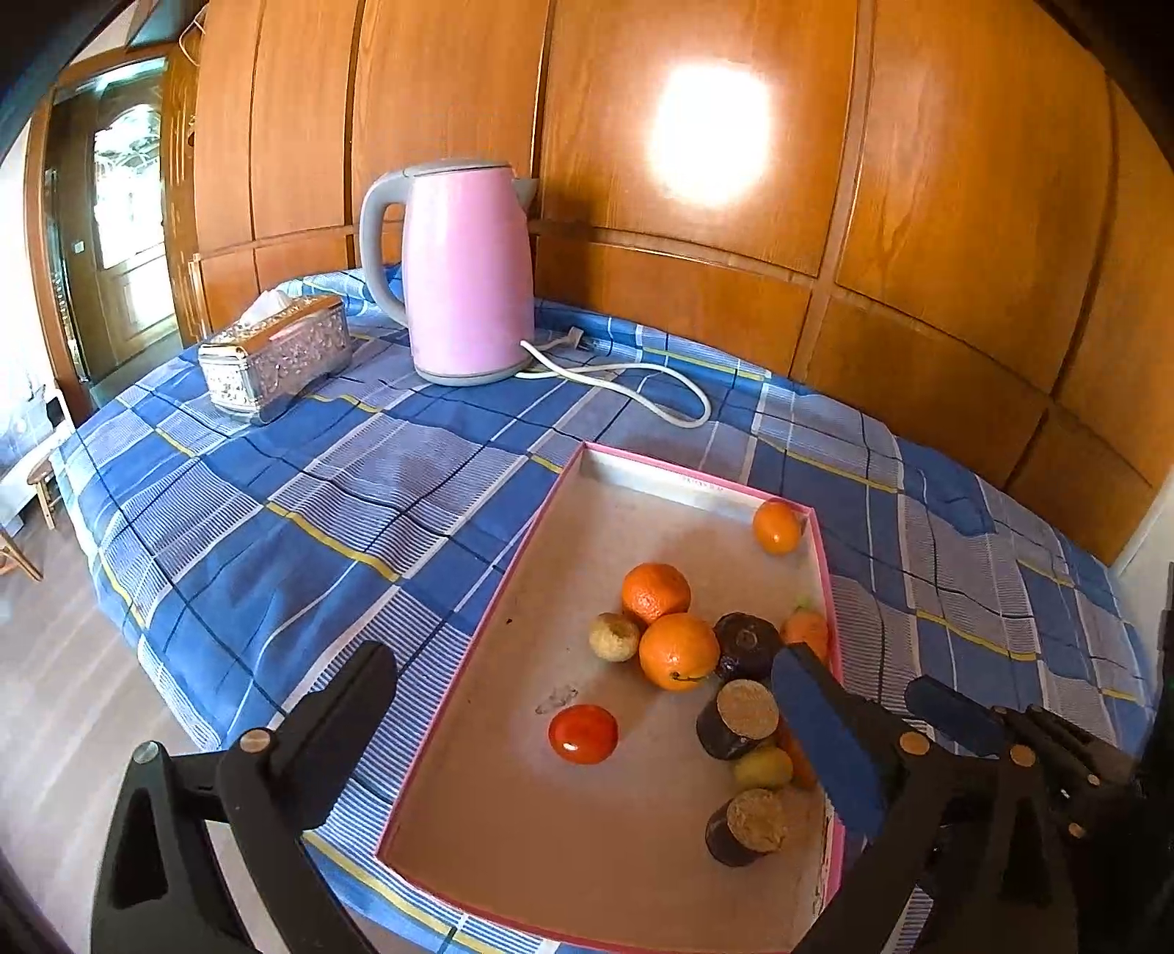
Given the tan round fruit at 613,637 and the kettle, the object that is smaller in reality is the tan round fruit.
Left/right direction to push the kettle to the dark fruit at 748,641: right.
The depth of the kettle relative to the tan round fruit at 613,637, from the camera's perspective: farther.
